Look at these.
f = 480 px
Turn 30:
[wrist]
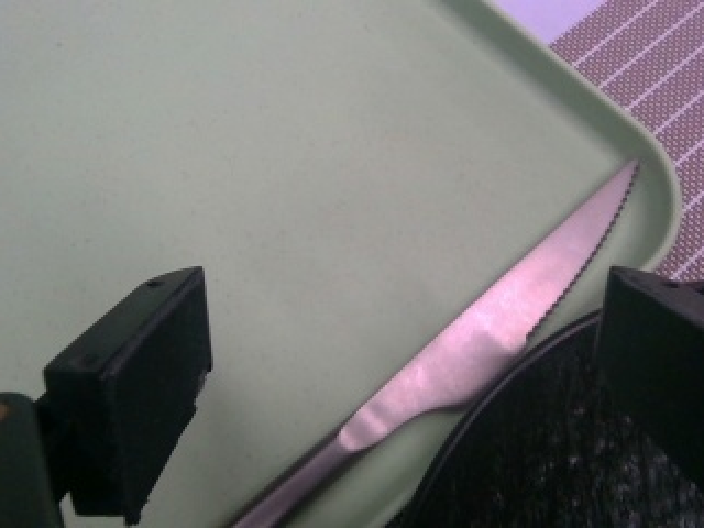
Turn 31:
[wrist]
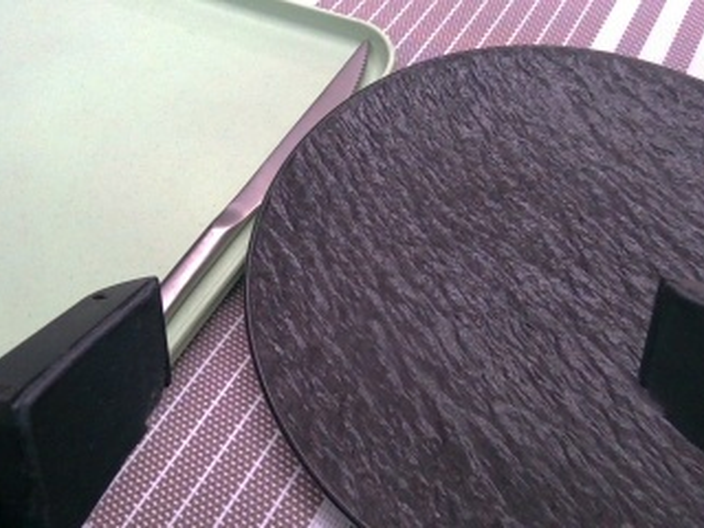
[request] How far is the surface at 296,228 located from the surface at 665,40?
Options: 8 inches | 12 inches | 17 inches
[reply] 8 inches
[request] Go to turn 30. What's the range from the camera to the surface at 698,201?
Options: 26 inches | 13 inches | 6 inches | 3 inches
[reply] 6 inches
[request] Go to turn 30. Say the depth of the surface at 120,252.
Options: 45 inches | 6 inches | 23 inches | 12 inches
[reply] 6 inches
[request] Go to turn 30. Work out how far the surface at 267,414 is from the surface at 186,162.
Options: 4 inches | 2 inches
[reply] 4 inches
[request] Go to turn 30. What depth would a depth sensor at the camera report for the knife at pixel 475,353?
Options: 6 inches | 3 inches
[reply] 6 inches
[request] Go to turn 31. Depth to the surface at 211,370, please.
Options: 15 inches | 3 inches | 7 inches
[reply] 7 inches
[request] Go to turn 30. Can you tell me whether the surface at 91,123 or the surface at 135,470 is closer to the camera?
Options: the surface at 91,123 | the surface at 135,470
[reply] the surface at 135,470
